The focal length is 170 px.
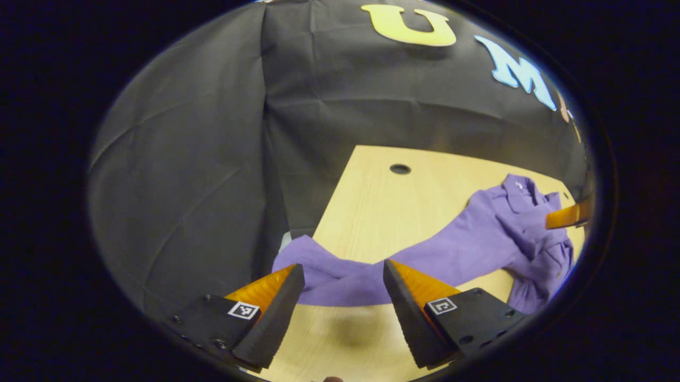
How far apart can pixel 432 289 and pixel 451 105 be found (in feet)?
2.010

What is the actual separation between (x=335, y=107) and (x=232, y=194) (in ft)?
1.819

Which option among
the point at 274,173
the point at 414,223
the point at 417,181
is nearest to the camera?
the point at 414,223

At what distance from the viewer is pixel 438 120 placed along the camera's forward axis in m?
0.459

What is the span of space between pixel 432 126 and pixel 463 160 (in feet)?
0.600

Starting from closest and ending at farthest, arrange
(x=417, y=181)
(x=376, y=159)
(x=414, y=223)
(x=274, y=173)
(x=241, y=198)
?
(x=414, y=223) → (x=417, y=181) → (x=376, y=159) → (x=241, y=198) → (x=274, y=173)

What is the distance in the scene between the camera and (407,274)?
0.113m

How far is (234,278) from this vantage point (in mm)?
572

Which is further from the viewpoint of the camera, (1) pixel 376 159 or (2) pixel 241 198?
(2) pixel 241 198

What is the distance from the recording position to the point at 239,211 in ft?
2.061

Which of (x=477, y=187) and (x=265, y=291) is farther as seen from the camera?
(x=477, y=187)

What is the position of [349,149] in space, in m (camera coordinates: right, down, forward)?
(0.038, -0.206, 0.656)

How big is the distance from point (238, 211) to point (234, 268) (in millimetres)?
293

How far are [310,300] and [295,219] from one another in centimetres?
89.6

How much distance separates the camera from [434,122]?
1.541ft

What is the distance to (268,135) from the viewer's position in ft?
2.330

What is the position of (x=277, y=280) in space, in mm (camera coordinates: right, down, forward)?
(-47, 72, 106)

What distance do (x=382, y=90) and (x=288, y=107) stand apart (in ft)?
1.298

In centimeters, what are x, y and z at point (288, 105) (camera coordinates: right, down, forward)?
(-21.8, -43.3, 60.5)

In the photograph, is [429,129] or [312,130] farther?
[312,130]

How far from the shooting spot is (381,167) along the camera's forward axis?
485mm

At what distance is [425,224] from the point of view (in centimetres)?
29.3

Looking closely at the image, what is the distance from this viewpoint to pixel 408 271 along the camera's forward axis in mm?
117
